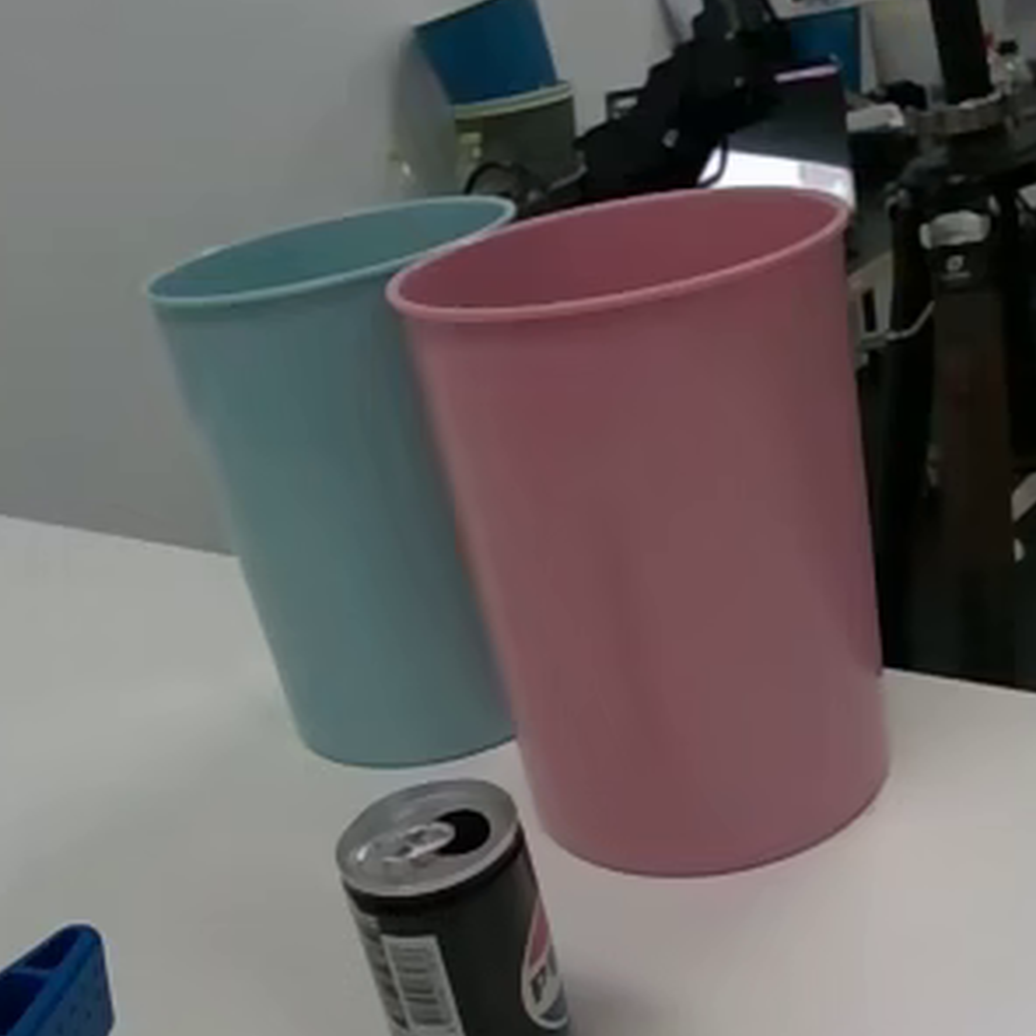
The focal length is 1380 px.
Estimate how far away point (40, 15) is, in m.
1.648
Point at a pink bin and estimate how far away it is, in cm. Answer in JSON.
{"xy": [663, 516], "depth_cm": 44.7}
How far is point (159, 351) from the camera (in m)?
1.836
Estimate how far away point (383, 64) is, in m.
2.098
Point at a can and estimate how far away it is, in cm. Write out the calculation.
Position in the image: (467, 974)
Edges: (378, 1001), (553, 951)
Size in pixels = √((553 - 378)² + (1001 - 951)²) = 182 px
Physical size ≈ 5.1 cm
Distance = focal length × physical size / size in pixels = 1380 × 5.1 / 182 = 38.7 cm
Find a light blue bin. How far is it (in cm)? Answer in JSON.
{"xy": [313, 467], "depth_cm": 55.6}
